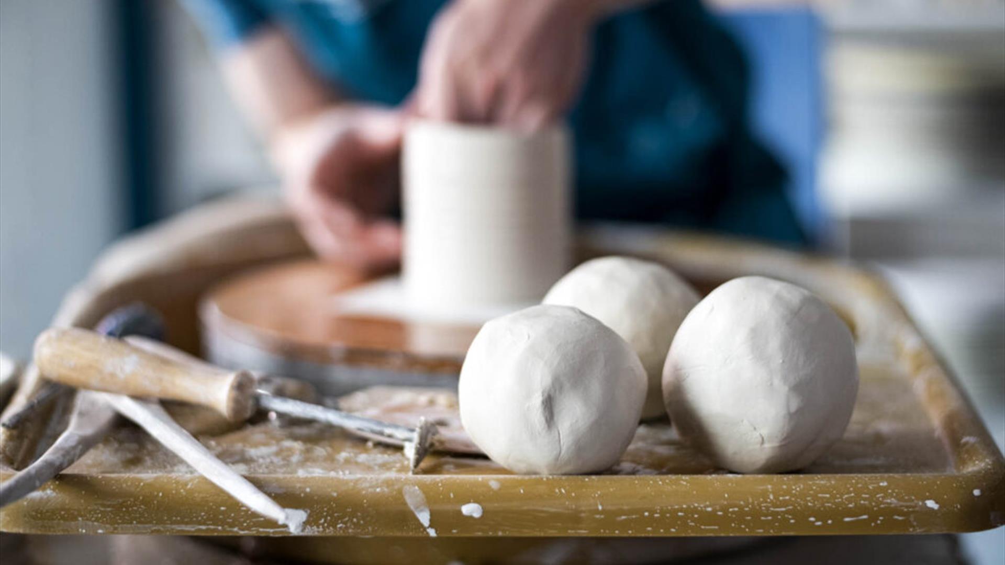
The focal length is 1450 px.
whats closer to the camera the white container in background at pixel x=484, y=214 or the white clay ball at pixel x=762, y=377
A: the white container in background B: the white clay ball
B
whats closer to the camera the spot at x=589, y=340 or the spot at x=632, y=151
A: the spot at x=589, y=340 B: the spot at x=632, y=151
A
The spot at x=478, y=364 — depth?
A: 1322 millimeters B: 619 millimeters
B
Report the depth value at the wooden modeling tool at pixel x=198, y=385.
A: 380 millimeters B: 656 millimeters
B
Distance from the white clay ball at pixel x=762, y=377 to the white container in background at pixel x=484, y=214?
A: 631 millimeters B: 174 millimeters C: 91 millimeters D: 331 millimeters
D
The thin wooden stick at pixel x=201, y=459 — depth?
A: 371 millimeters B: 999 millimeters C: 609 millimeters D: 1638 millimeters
C
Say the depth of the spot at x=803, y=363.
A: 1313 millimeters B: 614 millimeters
B
